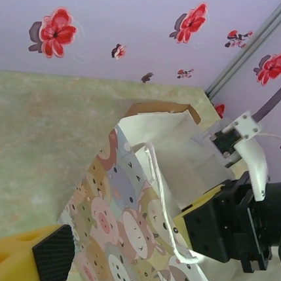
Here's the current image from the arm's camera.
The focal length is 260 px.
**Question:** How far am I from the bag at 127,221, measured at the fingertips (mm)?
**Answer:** 190 millimetres

